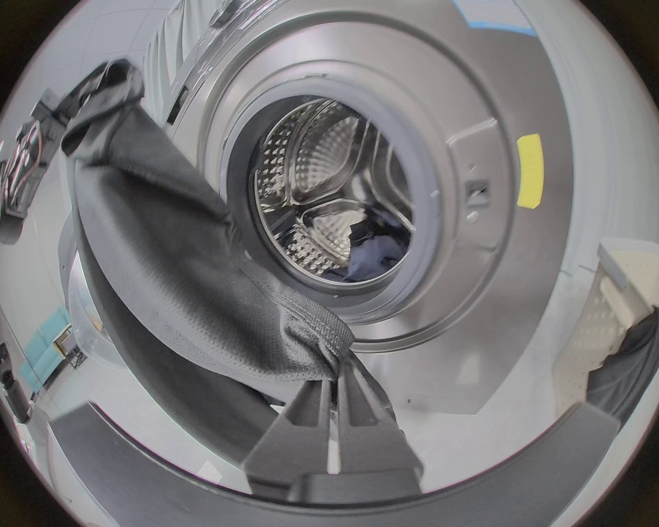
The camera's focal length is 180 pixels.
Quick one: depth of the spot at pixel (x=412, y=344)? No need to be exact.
Close to 9 in.
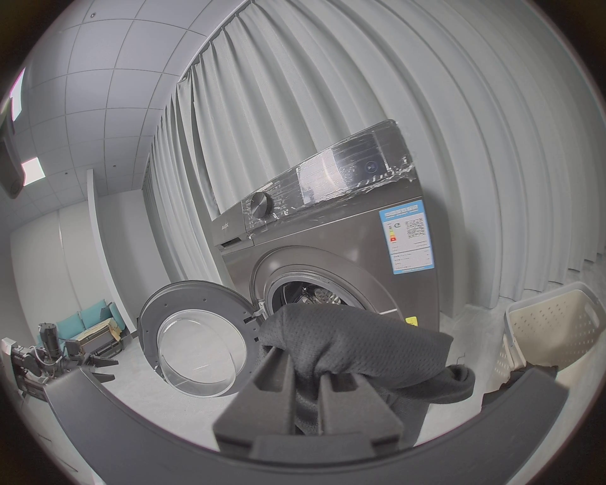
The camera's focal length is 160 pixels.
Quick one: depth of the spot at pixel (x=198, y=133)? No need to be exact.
Close to 47 in.
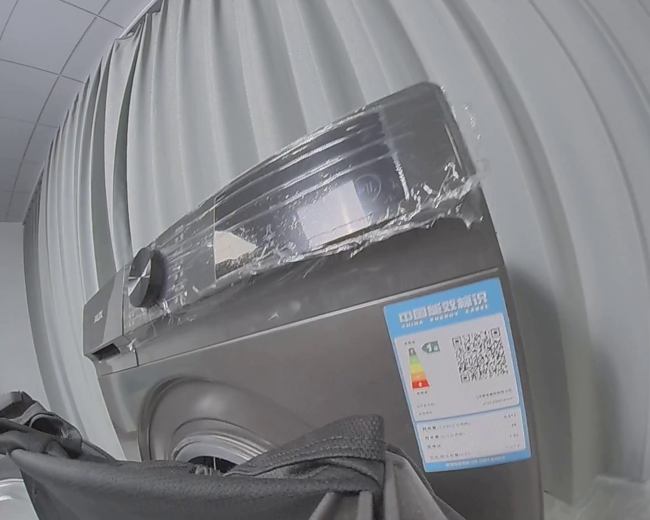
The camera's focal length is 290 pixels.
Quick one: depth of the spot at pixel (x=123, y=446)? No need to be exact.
Close to 15 in.
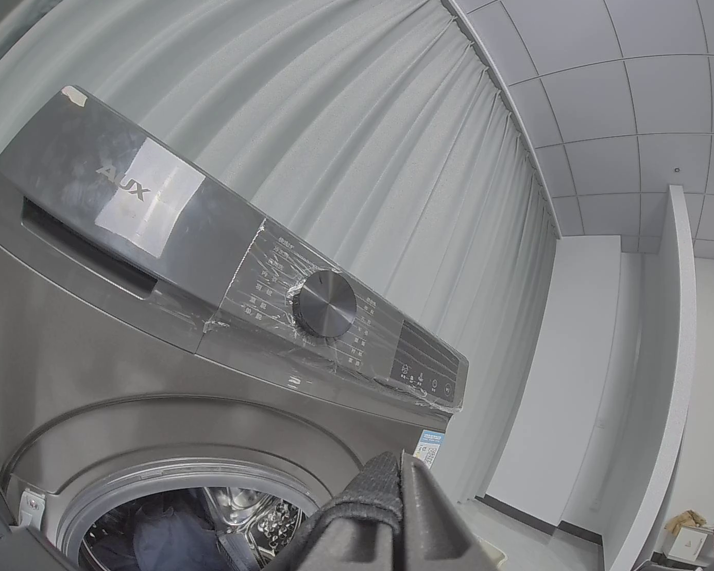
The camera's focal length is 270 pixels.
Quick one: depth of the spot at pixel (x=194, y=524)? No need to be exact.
Close to 14 in.
